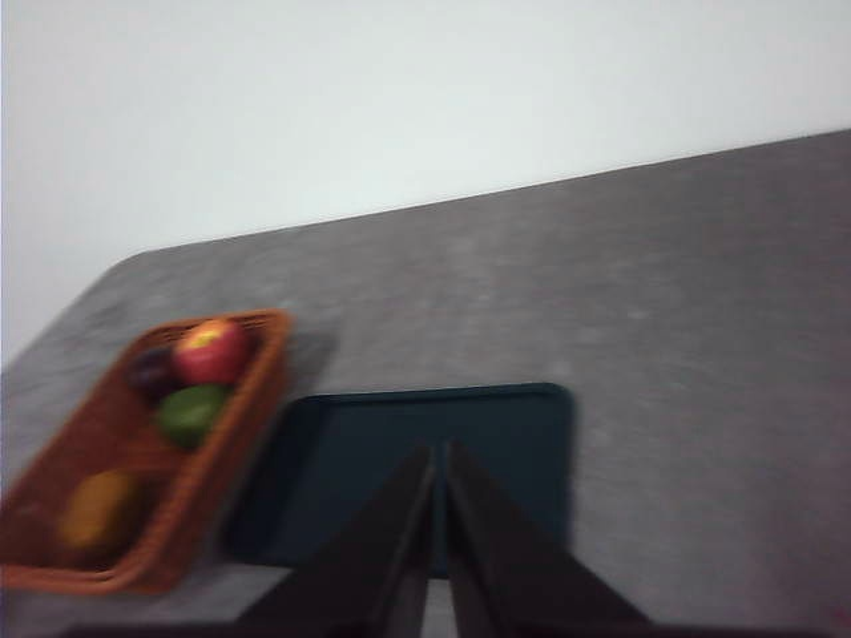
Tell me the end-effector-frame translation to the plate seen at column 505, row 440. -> right: 5.2 cm, down: 17.9 cm, forward: 28.5 cm
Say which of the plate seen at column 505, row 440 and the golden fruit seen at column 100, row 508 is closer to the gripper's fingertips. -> the plate
